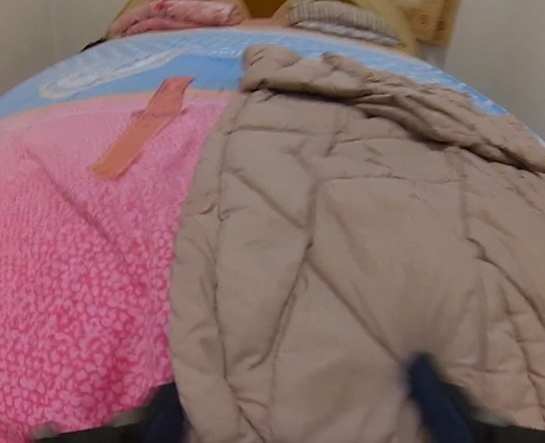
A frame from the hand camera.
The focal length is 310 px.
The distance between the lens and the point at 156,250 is 165 mm.
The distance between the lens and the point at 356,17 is 1245 mm.
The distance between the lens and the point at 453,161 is 231 mm.
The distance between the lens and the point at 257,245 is 146 mm.
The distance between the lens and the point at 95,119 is 284 mm.
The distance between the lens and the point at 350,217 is 162 mm.
